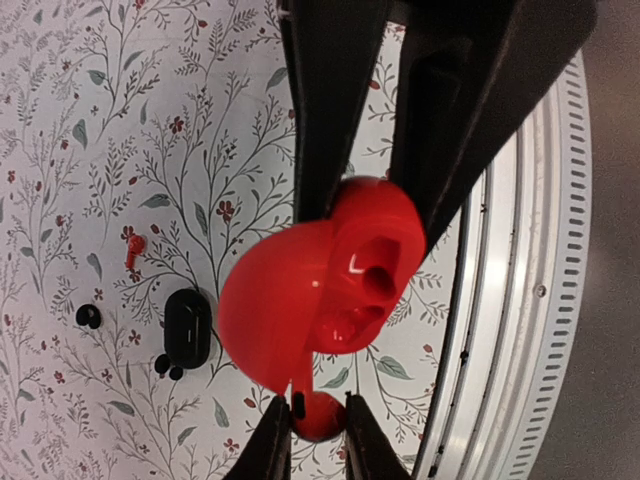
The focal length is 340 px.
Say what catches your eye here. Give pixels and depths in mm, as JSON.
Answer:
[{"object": "red earbud", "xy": [320, 418], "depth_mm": 78}]

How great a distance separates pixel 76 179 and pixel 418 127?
0.322 metres

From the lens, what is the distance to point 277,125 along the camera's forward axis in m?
0.260

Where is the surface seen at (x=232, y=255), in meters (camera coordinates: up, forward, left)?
(-0.016, 0.263, 0.067)

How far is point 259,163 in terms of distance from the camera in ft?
0.855

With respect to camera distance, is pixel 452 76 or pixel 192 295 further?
pixel 192 295

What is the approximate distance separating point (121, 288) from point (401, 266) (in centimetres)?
28.3

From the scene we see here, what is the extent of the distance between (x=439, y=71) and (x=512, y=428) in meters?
0.317

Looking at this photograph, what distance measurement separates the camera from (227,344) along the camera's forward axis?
0.065 meters

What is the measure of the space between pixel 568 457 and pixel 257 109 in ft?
1.536

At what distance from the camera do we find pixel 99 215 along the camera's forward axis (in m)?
0.272

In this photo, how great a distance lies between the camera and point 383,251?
70 mm

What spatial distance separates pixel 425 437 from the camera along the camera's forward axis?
0.846 feet

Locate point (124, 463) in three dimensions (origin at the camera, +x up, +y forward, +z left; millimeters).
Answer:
(-252, 278, 213)

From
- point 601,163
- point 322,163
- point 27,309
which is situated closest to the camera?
point 322,163

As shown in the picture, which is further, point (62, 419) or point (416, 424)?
point (62, 419)

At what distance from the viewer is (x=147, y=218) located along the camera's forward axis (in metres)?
0.268

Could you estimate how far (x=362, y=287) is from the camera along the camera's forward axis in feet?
0.241
